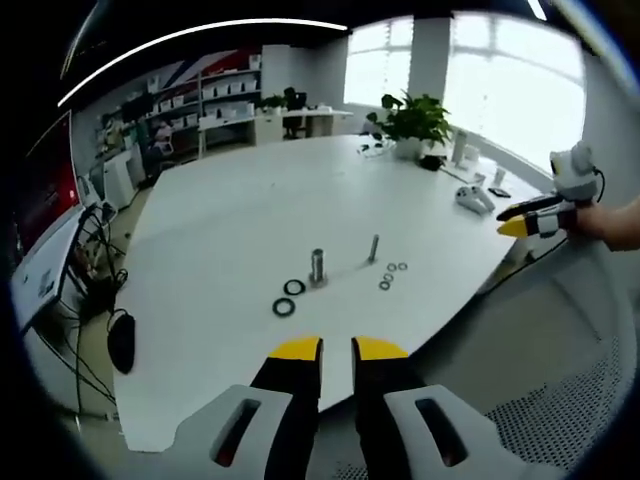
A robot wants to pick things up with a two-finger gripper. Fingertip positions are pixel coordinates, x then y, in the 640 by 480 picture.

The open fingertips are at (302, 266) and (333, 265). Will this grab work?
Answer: Yes

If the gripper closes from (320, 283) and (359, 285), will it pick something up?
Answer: No

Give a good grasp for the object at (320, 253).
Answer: [[305, 266], [329, 266]]

